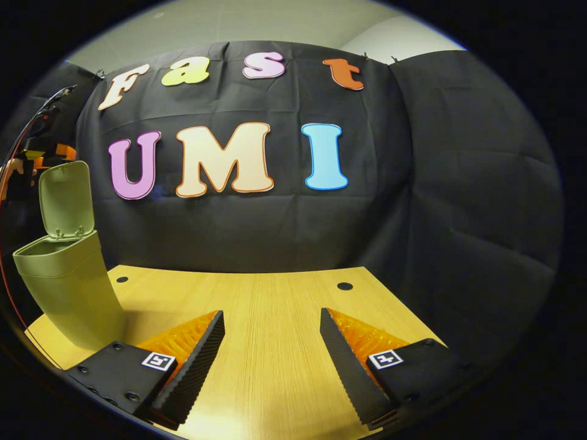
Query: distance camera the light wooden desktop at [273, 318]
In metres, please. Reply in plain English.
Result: The distance between the lens and the light wooden desktop at [273, 318] is 0.427 m.
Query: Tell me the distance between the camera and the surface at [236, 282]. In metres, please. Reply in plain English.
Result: The camera sees the surface at [236, 282] at a depth of 0.592 m.
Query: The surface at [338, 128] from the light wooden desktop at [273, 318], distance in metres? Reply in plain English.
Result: The distance separating the surface at [338, 128] and the light wooden desktop at [273, 318] is roughly 0.769 m.
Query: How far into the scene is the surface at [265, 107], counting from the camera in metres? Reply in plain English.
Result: Looking through the camera, the surface at [265, 107] is about 0.633 m away.
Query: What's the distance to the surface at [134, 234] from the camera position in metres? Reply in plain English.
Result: Relative to the camera, the surface at [134, 234] sits at a depth of 0.584 m.
